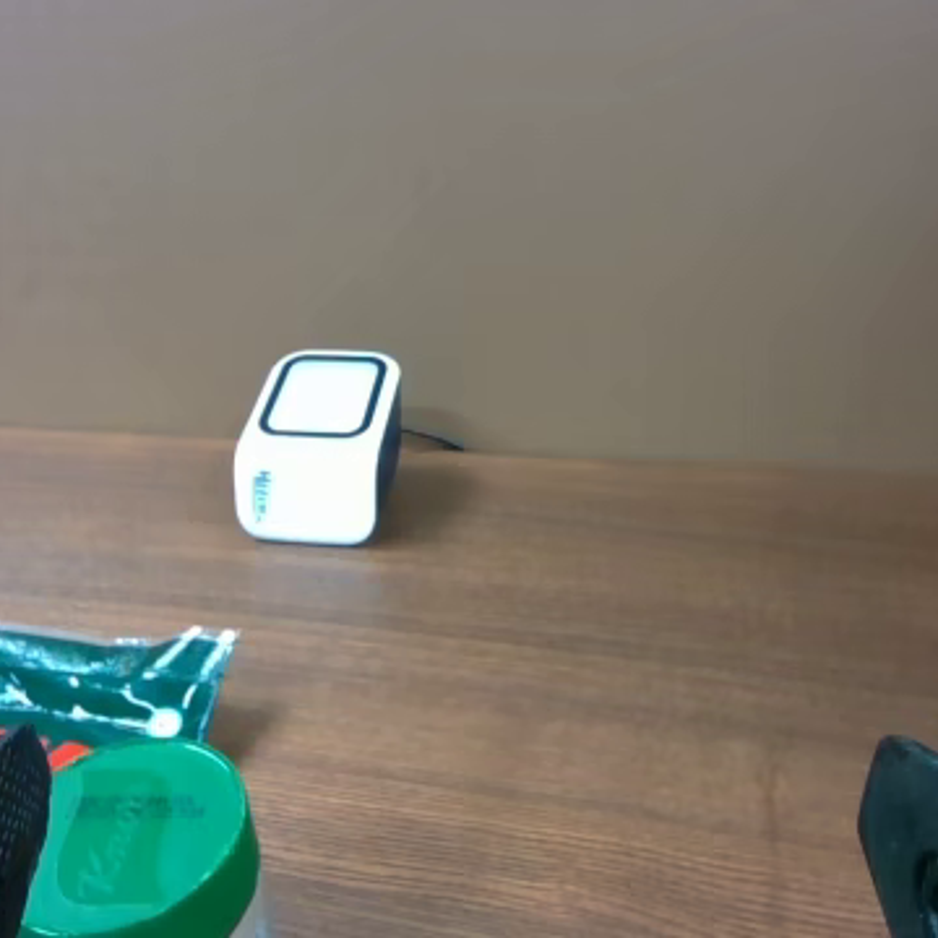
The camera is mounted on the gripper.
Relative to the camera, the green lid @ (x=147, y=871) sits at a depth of 0.214 m.
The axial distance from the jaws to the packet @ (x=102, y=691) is 0.221 m.
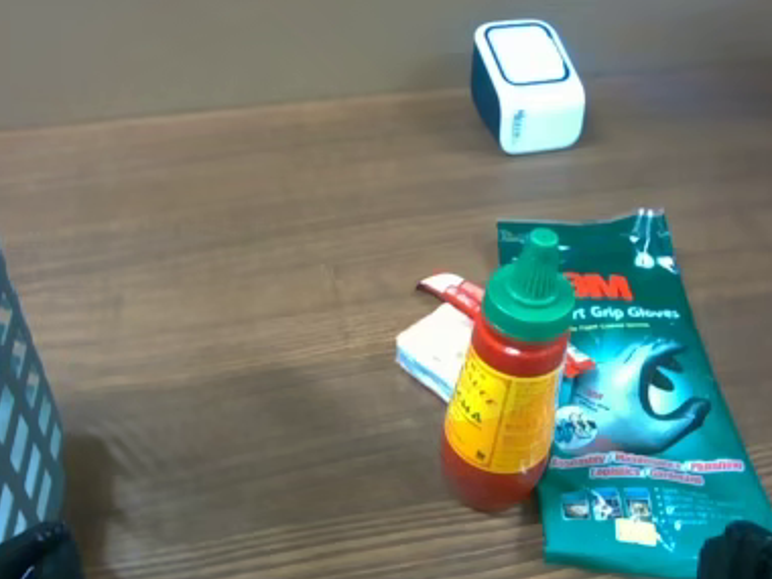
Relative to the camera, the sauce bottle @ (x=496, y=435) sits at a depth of 0.333 m.
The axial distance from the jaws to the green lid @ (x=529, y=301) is 0.192 m.
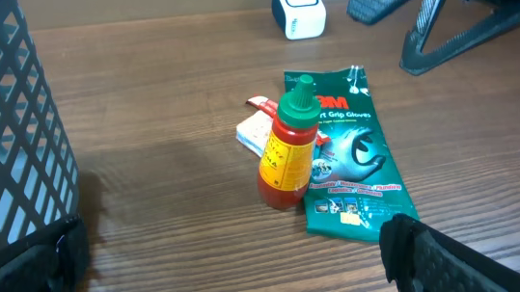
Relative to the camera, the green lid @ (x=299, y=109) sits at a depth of 0.288 m.
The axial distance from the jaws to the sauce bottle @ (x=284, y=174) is 0.204 m.
